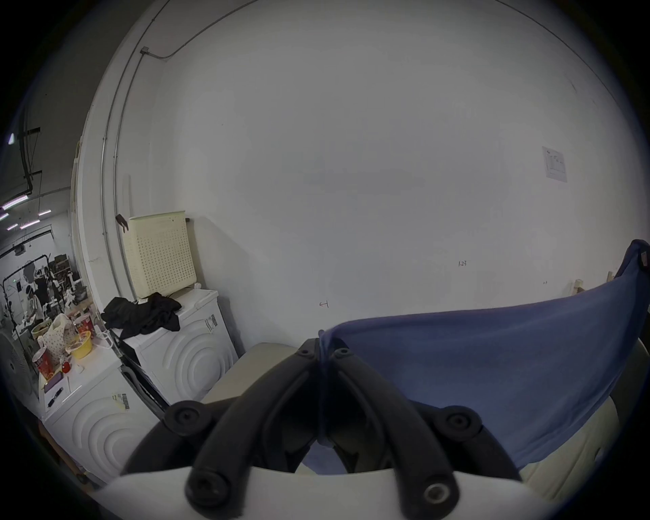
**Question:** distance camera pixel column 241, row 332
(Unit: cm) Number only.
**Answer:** 114.5

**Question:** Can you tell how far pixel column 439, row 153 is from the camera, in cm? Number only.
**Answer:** 60.5

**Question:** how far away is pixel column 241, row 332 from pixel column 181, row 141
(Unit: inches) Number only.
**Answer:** 54.0

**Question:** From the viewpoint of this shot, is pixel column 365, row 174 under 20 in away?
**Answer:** No

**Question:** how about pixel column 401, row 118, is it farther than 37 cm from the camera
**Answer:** Yes

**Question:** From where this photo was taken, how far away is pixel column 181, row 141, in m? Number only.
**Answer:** 0.891

